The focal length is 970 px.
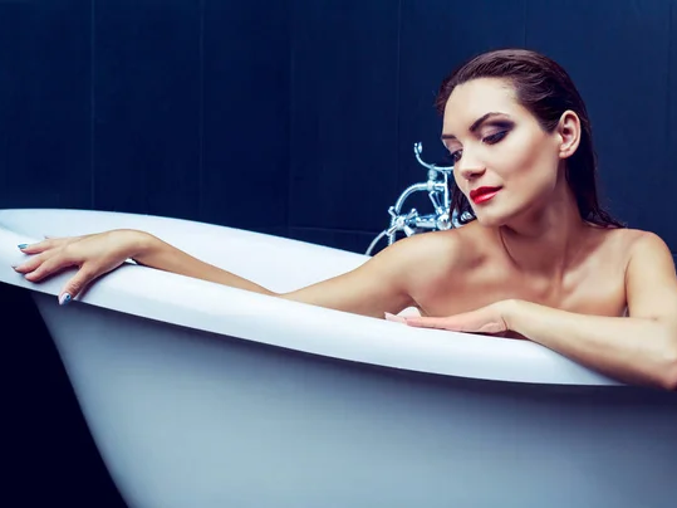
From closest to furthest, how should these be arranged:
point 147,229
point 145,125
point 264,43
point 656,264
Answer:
1. point 656,264
2. point 147,229
3. point 145,125
4. point 264,43

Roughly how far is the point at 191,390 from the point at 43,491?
3.24ft

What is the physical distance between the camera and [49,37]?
2.26 meters

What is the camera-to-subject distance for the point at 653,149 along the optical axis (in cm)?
235

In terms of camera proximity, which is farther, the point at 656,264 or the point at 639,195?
the point at 639,195

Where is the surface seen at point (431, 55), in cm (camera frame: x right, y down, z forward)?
(27, -58, 285)

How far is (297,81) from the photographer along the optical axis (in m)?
3.18

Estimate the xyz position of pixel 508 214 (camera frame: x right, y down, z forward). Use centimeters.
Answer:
(23, -5, 128)

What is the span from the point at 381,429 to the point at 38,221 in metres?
1.02

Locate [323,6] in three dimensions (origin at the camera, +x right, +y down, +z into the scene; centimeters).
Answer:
(-5, -79, 311)

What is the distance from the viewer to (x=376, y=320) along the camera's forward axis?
111 cm

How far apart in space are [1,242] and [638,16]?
166cm

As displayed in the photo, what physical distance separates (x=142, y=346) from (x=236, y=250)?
0.77m

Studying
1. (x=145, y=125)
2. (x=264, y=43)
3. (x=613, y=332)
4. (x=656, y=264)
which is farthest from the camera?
(x=264, y=43)

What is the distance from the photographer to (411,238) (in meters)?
1.42

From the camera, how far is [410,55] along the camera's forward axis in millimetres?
2908

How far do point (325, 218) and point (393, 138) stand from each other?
1.21 feet

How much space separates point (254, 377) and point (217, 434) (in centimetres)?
12

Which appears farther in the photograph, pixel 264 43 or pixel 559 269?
pixel 264 43

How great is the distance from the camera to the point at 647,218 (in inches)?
93.4

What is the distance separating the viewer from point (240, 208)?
3.00m

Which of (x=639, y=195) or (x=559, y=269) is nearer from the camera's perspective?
(x=559, y=269)
